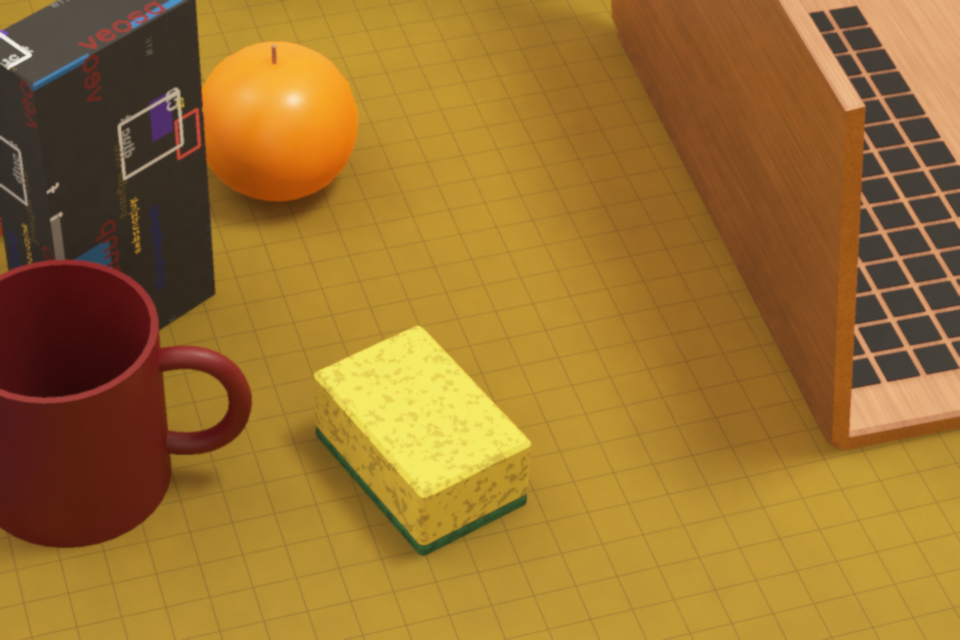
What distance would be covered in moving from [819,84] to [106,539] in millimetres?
351

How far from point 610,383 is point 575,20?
269 millimetres

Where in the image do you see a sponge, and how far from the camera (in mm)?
(421,439), 1003 mm

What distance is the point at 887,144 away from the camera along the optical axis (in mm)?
1191

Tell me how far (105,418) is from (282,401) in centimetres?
12.6

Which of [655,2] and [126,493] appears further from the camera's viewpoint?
[655,2]

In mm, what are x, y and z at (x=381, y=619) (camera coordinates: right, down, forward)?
(-40, 123, 985)

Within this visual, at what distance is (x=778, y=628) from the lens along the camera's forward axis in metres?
0.987

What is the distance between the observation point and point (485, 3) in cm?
128.6

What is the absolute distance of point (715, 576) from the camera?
3.301 ft

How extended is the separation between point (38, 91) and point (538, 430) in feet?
0.879

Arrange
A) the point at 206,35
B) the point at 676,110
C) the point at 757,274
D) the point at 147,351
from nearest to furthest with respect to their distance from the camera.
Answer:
the point at 147,351, the point at 757,274, the point at 676,110, the point at 206,35

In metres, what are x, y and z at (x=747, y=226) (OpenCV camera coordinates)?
(0.123, -0.043, 1.100)

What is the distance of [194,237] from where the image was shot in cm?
108.3

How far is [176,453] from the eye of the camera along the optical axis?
3.350ft

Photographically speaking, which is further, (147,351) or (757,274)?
(757,274)

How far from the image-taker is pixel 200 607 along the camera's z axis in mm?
987

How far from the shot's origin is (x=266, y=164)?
1123mm

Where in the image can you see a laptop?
(802, 185)
